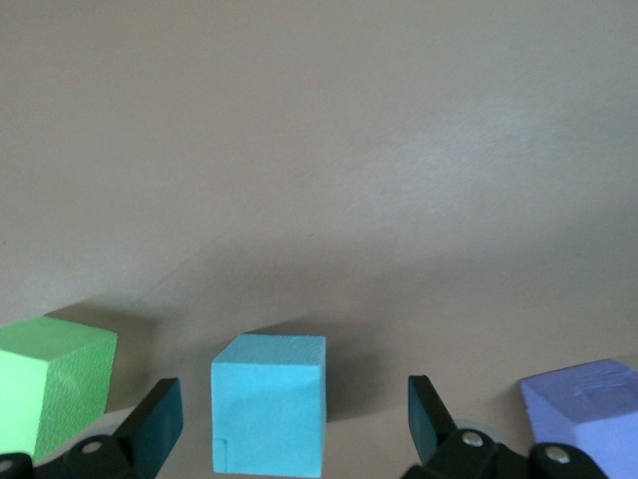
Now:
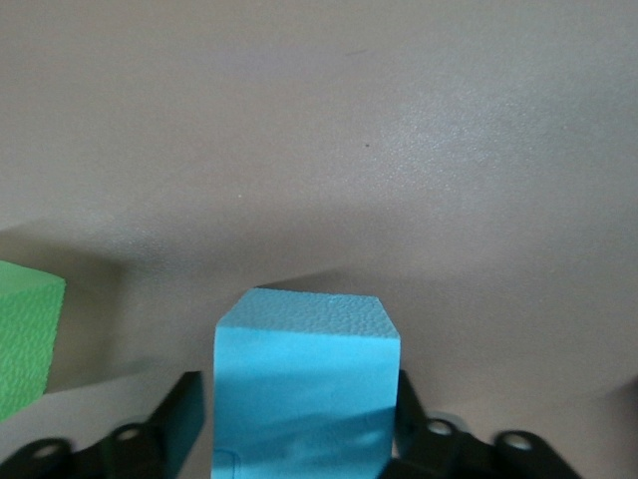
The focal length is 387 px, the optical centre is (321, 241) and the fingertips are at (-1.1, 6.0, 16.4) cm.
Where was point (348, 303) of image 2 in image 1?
[302, 342]
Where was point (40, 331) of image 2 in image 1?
[102, 370]
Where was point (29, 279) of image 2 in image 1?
[95, 336]
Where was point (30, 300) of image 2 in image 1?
[97, 350]
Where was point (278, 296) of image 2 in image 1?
[256, 340]
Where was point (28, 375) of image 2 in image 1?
[95, 400]
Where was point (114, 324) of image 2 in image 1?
[150, 363]
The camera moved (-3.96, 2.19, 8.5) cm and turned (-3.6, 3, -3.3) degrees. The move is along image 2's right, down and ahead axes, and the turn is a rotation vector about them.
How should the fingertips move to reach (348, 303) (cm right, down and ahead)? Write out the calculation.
Match in image 1: (302, 342)
Lens distortion: small
Without the rotation = (302, 342) rotated by (3.6, -3, 3.3) degrees = (277, 315)
Parallax in x = 277 - 348 = -71 px
Pixels from centre = 277 - 321 = -44 px
Depth = (focal length · move right - pixels from centre · move ahead) / parallax = (387 · (-3.96) - (-44) · 8.5) / (-71) = (-1532.52 - (-374)) / (-71) = -1158.52 / (-71) = 16.3 cm
Right of the camera = (x - centre x) · depth / focal length = (348 - 321) · 16.3 / 387 = 1.1 cm
Down from the camera = (y - centre y) · depth / focal length = (303 - 241) · 16.3 / 387 = 2.6 cm
Offset = (right, down, depth) - fingertips = (1.1, 2.6, 16.3) - (-1.1, 6.0, 16.4) = (2.2, -3.4, -0.1) cm
Between the fingers? no
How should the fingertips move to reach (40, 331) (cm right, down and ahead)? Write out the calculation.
Match in image 1: (102, 370)
Lens distortion: small
Without the rotation = (102, 370) rotated by (3.6, -3, 3.3) degrees = (72, 334)
Parallax in x = 72 - 40 = 32 px
Pixels from centre = 72 - 321 = -249 px
Depth = (focal length · move right - pixels from centre · move ahead) / parallax = (387 · (-3.96) - (-249) · 8.5) / 32 = (-1532.52 - (-2116.5)) / 32 = 583.98 / 32 = 18.2 cm
Right of the camera ≈ -13.4 cm
Down from the camera ≈ 4.4 cm
Offset = (right, down, depth) - fingertips = (-13.4, 4.4, 18.2) - (-1.1, 6.0, 16.4) = (-12.3, -1.6, 1.8) cm
Between the fingers? no
